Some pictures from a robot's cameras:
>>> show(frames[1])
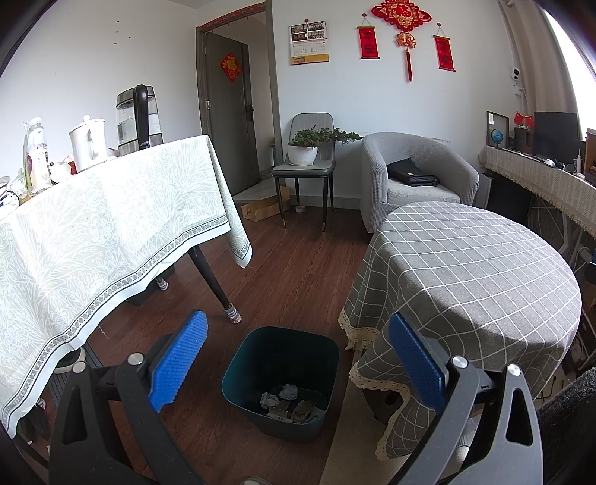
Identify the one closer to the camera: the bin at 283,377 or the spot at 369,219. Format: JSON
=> {"answer": "bin at 283,377"}
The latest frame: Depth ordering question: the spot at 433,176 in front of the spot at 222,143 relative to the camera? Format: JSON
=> {"answer": true}
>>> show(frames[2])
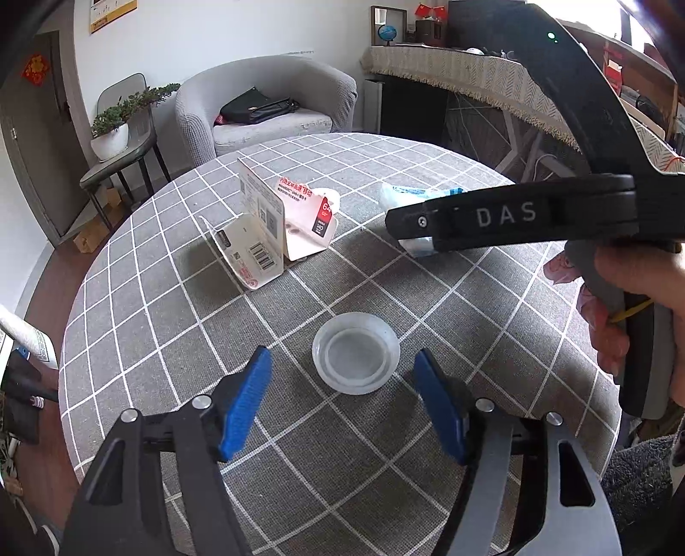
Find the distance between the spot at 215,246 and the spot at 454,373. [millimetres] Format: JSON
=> {"answer_mm": 179}
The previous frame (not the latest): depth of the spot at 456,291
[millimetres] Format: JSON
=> {"answer_mm": 241}
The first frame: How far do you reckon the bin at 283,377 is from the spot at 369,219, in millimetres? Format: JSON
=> {"answer_mm": 965}
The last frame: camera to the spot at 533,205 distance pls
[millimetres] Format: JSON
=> {"answer_mm": 66}
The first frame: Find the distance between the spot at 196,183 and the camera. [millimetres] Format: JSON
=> {"answer_mm": 541}
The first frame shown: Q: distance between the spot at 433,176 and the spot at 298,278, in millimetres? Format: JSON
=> {"answer_mm": 1072}
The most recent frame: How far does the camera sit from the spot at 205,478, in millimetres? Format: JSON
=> {"answer_mm": 42}
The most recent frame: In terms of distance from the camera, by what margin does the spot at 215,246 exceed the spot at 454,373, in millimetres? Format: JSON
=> {"answer_mm": 64}
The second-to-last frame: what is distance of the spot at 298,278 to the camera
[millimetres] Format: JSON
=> {"answer_mm": 1142}
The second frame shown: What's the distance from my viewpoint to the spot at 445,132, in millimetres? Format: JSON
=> {"answer_mm": 1390}
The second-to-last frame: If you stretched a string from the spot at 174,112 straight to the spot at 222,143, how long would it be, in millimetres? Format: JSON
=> {"answer_mm": 722}
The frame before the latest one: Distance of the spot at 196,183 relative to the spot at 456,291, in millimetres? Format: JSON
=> {"answer_mm": 598}
